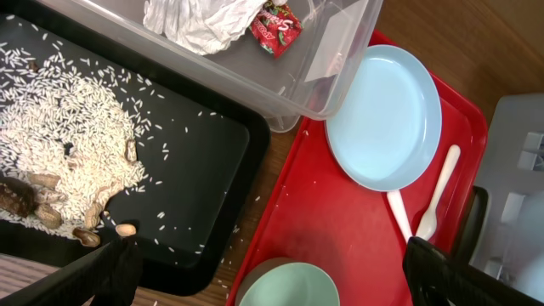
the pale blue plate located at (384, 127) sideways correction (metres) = 0.15 right
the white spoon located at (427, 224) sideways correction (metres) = 0.22 right
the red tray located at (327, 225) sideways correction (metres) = 0.07 right
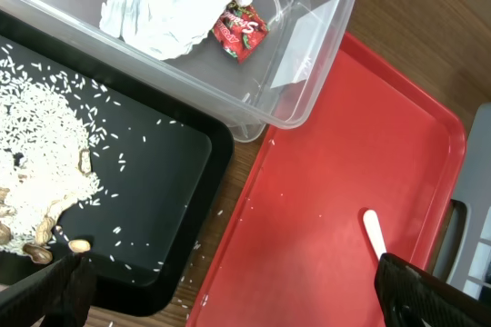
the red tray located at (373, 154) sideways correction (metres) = 0.18 right
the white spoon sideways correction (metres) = 0.17 right
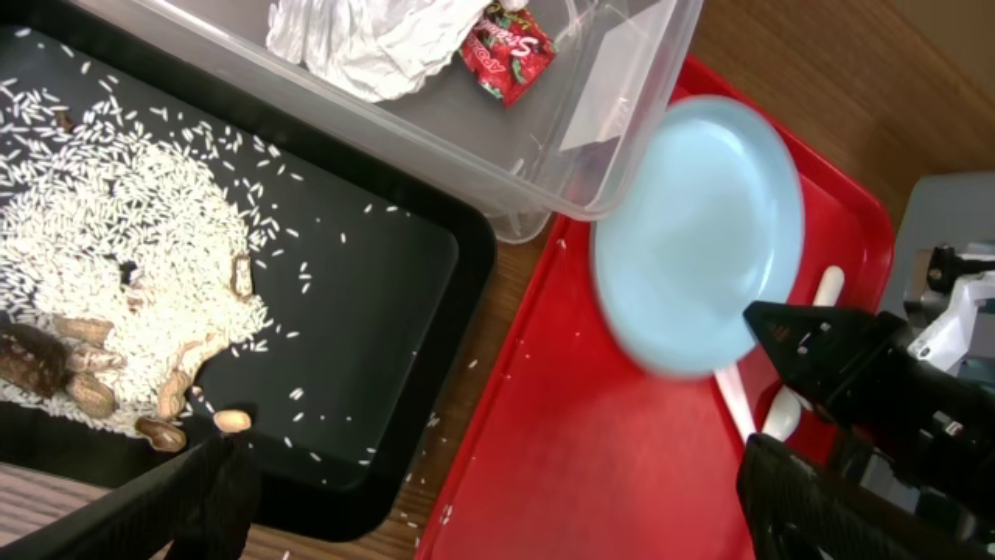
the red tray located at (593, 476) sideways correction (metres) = 0.06 right
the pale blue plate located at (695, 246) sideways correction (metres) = 0.14 right
